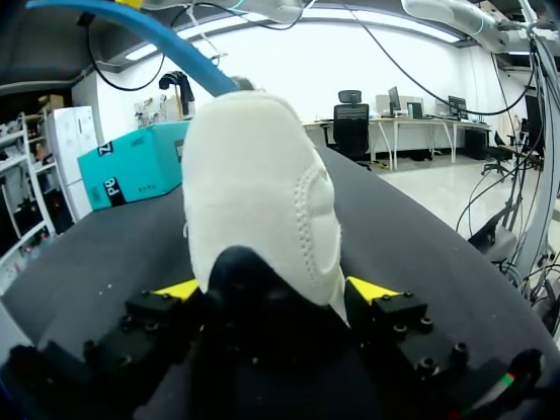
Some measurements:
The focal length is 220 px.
**Let me know the depth of the surface at <422, 201>. I need it in metres.**
1.78 meters

**The surface at <178, 237> and the surface at <366, 346>: which of them is farther from the lens?**
The surface at <178, 237>

**Compute the depth of the surface at <437, 223> in camera coordinates. I need it in metres.**
0.18 meters

**What's the length of the vector from the surface at <387, 64> to the surface at <437, 223>? I need it in metres.**
3.94 meters

**Camera-to-surface at <398, 71> range? I need it in metres.**
2.74 meters

**Find the real distance, not the image one, between the surface at <371, 94> and the surface at <366, 346>. I need it in metres.**
3.77 meters

